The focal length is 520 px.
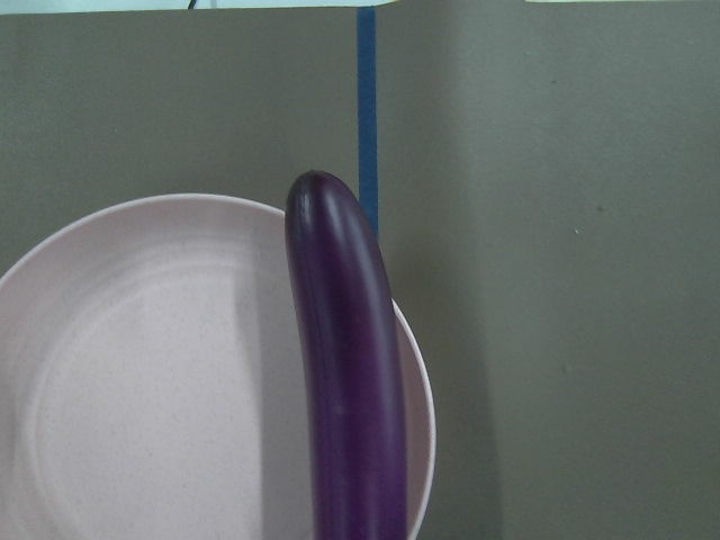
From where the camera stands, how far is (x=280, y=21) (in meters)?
0.287

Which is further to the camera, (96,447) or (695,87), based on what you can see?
(695,87)

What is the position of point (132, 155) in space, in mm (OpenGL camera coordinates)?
(-123, 63, -281)

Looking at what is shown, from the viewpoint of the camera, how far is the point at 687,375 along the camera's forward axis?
0.267 m

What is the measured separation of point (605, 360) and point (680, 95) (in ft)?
0.489

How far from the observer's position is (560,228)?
274 mm

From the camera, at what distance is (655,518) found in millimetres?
260

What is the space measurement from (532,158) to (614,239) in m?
0.060

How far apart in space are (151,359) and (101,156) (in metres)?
0.113

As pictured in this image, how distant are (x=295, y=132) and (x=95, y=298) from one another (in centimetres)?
13.2

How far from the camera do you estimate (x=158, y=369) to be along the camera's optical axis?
259 mm

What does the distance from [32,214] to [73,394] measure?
0.329 ft

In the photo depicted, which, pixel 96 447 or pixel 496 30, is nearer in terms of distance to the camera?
pixel 96 447

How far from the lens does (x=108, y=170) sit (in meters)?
0.281

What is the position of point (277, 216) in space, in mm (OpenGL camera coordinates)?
(-40, 27, -251)

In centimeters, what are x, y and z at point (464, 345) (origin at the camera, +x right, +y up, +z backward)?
(5.2, -3.7, -26.5)

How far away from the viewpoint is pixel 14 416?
249 millimetres

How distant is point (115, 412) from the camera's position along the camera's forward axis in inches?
10.13

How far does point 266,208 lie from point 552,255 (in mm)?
148

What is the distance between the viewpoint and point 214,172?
0.915ft
